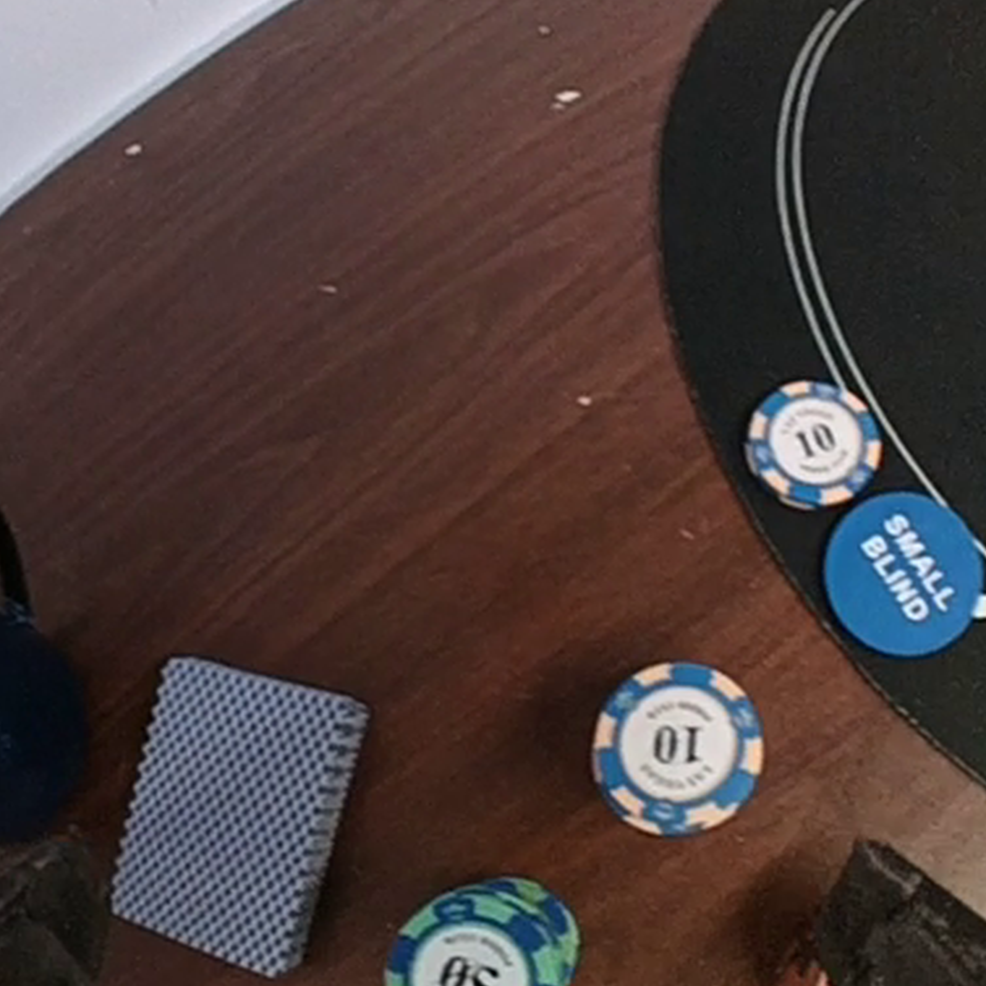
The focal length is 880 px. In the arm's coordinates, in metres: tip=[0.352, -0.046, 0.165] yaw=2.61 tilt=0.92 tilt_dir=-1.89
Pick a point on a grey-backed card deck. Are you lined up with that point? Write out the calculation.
Grey-backed card deck: at (239, 812)
Spot straight below the gripper: (608, 877)
Error right in the picture: about -0.103 m
Error up in the picture: about 0.018 m
Picture right, in the arm's axes = (cos(yaw), sin(yaw)) = (cos(2.61), sin(2.61)) = (-0.862, 0.507)
Picture up, in the arm's axes = (-sin(yaw), cos(yaw)) = (-0.507, -0.862)
Move = error right * picture right + error up * picture up = -0.103 * (-0.862, 0.507) + 0.018 * (-0.507, -0.862) = (0.080, -0.068) m
Goal = tip + move = (0.352, -0.046) + (0.080, -0.068) = (0.432, -0.114) m
Length of the move = sqrt(0.080^2 + (-0.068)^2) = 0.105 m
Lined up (within 0.02 m)? 0.105 >= 0.02, so no
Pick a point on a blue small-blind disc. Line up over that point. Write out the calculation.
Blue small-blind disc: at (901, 576)
Spot straight below the gripper: (608, 877)
Error right in the picture: about 0.090 m
Error up in the picture: about 0.077 m
Picture right, in the arm's axes = (cos(yaw), sin(yaw)) = (cos(2.61), sin(2.61)) = (-0.862, 0.507)
Picture up, in the arm's axes = (-sin(yaw), cos(yaw)) = (-0.507, -0.862)
Move = error right * picture right + error up * picture up = 0.090 * (-0.862, 0.507) + 0.077 * (-0.507, -0.862) = (-0.117, -0.021) m
Goal = tip + move = (0.352, -0.046) + (-0.117, -0.021) = (0.235, -0.067) m
Length of the move = sqrt((-0.117)^2 + (-0.021)^2) = 0.119 m
Lined up before the move (within 0.02 m)? 0.119 >= 0.02, so no
